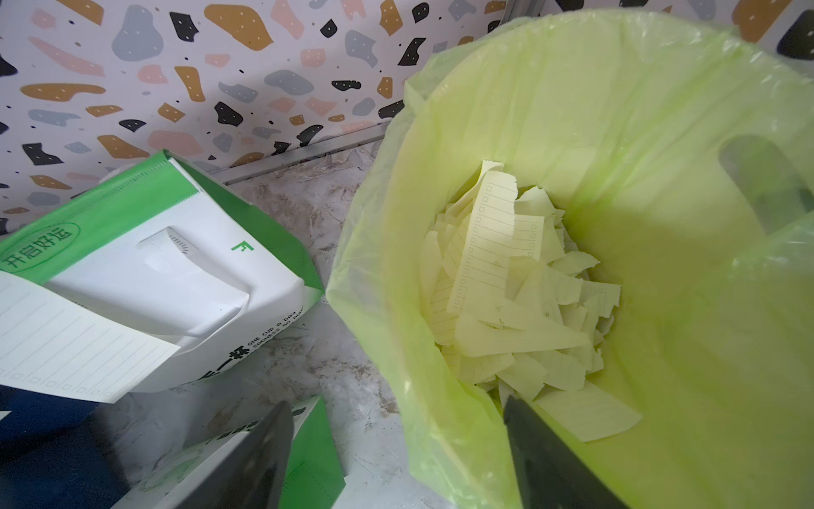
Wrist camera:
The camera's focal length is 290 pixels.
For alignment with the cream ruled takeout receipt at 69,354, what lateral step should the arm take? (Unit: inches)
left by 9.9 in
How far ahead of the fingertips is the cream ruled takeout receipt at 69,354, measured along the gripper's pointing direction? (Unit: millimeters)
96 mm
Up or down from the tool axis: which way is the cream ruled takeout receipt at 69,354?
down
